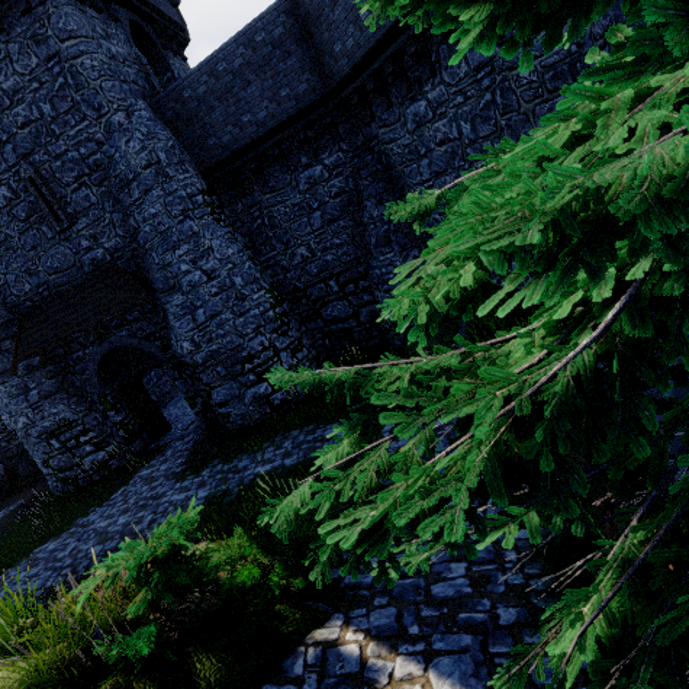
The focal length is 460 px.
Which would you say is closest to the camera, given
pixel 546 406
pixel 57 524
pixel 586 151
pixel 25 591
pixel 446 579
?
pixel 586 151

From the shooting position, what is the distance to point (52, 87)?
46.2 feet

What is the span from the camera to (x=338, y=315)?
17.8m

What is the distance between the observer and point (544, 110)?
30.7ft

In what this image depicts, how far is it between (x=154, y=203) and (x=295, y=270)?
5227mm

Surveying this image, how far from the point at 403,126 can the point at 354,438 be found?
38.6 feet

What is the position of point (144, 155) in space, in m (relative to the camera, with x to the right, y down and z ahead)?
(-5.98, -5.53, 14.32)

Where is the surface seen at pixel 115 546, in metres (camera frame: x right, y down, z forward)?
(-6.11, 5.40, 11.78)

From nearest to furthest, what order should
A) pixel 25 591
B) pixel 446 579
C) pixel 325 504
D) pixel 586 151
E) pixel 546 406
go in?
pixel 586 151, pixel 546 406, pixel 325 504, pixel 446 579, pixel 25 591

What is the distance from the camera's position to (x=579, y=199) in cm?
128

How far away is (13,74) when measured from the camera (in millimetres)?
14045

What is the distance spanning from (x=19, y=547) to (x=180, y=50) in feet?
69.0

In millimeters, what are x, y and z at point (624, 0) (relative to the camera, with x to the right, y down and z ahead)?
(1670, -2032, 3019)

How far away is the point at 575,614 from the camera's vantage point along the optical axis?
2.21 m

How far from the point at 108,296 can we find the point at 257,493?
29.3ft

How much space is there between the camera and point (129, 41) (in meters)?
16.6

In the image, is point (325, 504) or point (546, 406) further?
point (325, 504)

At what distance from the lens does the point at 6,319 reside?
53.7ft

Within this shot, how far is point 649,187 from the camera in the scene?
1178 mm

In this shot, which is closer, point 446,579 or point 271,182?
point 446,579

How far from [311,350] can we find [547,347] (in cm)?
1484

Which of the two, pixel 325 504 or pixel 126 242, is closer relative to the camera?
pixel 325 504

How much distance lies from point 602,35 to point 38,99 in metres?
14.7
